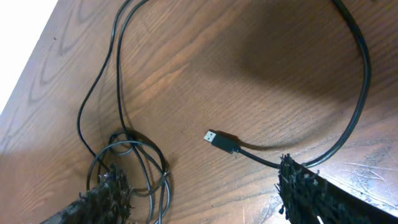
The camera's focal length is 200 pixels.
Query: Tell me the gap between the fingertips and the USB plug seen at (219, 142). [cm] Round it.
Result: 14 cm.
